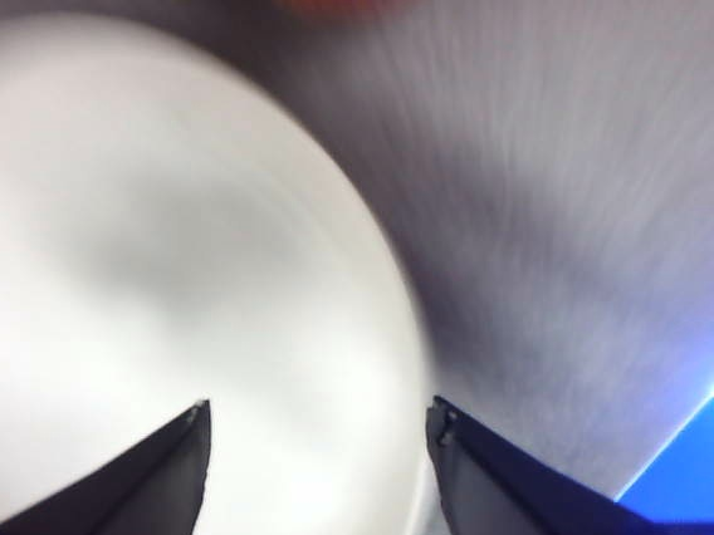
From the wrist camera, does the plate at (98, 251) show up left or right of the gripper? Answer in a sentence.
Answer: Measured against the claw, the plate at (98, 251) lies left.
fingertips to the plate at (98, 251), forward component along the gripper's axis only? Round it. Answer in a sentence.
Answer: To be level with the plate at (98, 251), the gripper must still advance 0.08 m.
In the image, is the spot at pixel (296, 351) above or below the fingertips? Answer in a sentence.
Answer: The spot at pixel (296, 351) appears above the fingertips in the image.
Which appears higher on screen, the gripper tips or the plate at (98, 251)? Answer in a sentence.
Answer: The plate at (98, 251) is higher in the 2D image.
